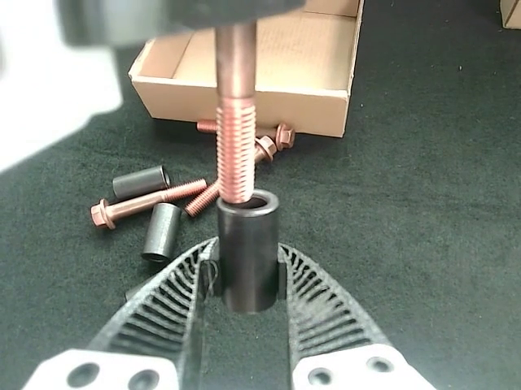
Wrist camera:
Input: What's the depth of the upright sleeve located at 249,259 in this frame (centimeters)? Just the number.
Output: 11.4
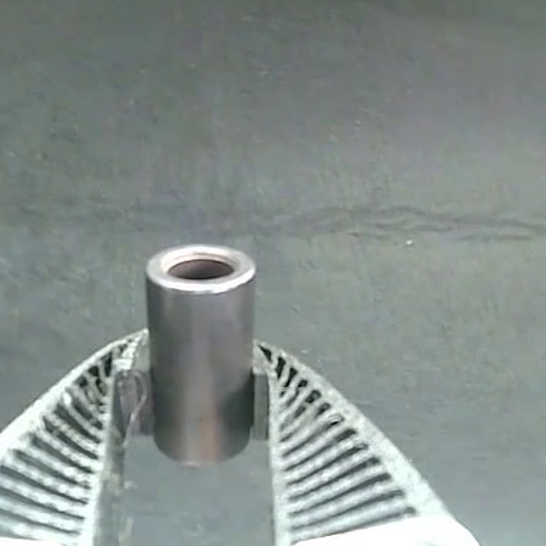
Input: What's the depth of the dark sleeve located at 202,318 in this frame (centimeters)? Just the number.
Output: 10.9
